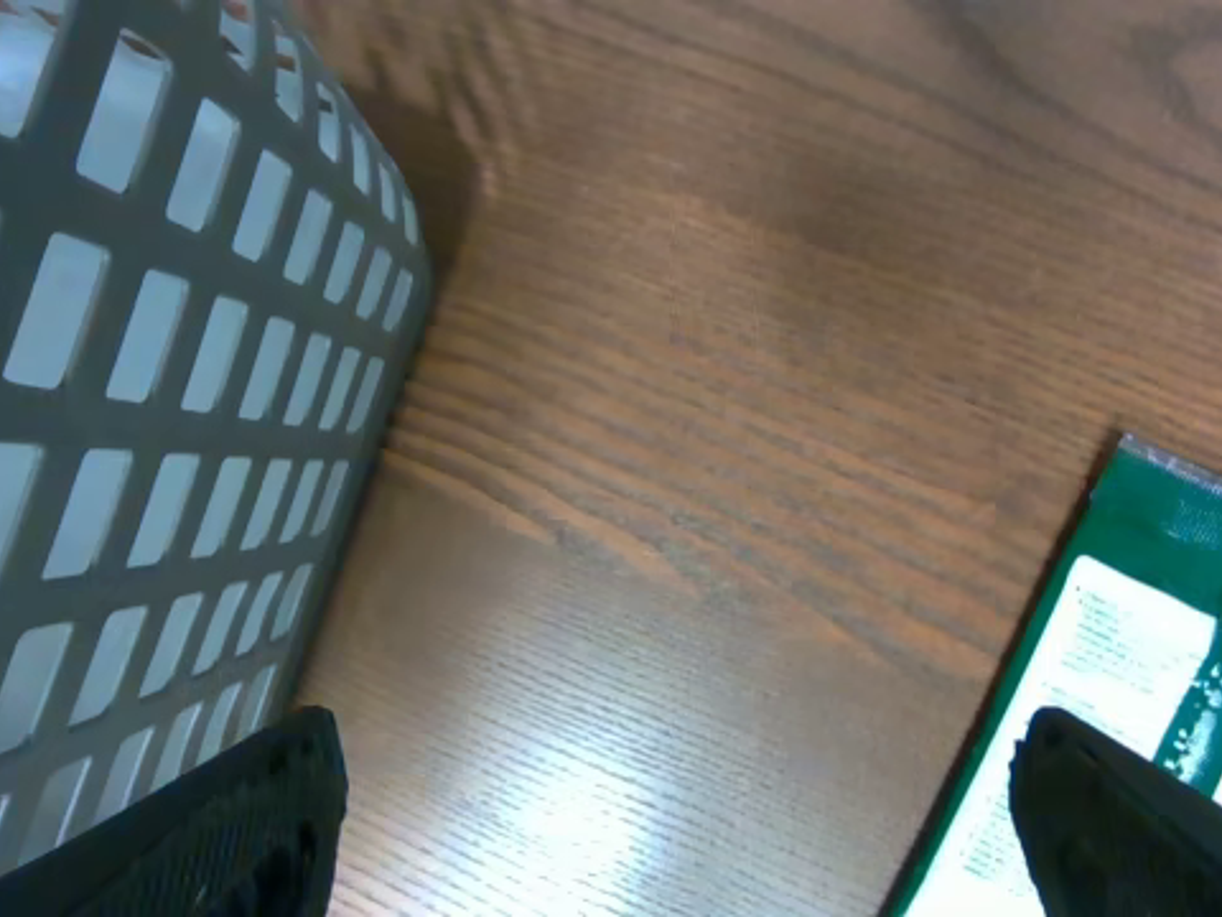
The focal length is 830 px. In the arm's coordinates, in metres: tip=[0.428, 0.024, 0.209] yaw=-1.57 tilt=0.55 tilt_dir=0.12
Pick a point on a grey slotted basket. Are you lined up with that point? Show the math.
Grey slotted basket: at (146, 278)
Going straight down, the gripper lands at: (712, 600)
Offset right in the picture: about -0.104 m
Offset up in the picture: about 0.073 m
Picture right, in the arm's axes = (cos(yaw), sin(yaw)) = (cos(-1.57), sin(-1.57)) = (0.001, -1.000)
Picture up, in the arm's axes = (-sin(yaw), cos(yaw)) = (1.000, 0.001)
Move = offset right * picture right + offset up * picture up = -0.104 * (0.001, -1.000) + 0.073 * (1.000, 0.001) = (0.073, 0.104) m
Goal = tip + move = (0.428, 0.024) + (0.073, 0.104) = (0.501, 0.128) m
Length of the move = sqrt(0.073^2 + 0.104^2) = 0.127 m
Lined up (within 0.02 m)? 0.127 >= 0.02, so no
